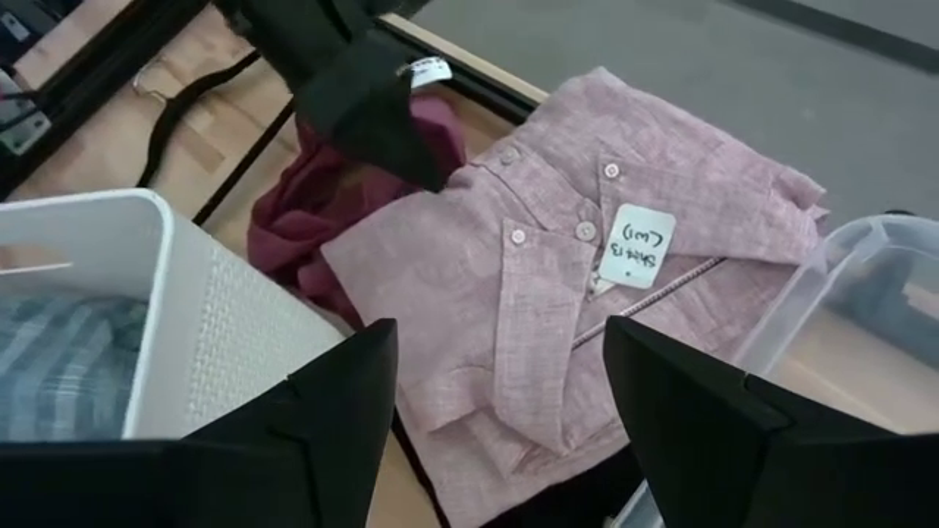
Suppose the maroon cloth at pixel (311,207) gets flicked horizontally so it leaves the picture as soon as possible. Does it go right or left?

Left.

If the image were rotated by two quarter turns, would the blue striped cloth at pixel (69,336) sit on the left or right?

Right.

